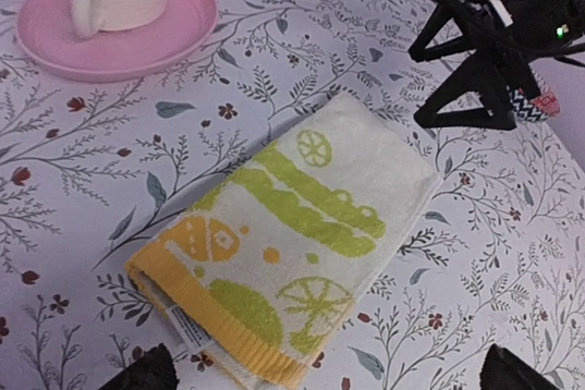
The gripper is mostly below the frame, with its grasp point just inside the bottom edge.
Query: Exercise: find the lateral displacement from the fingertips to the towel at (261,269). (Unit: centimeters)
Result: 4.1 left
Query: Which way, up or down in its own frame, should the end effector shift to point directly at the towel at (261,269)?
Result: down
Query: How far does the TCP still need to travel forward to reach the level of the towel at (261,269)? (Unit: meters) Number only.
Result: 0.115
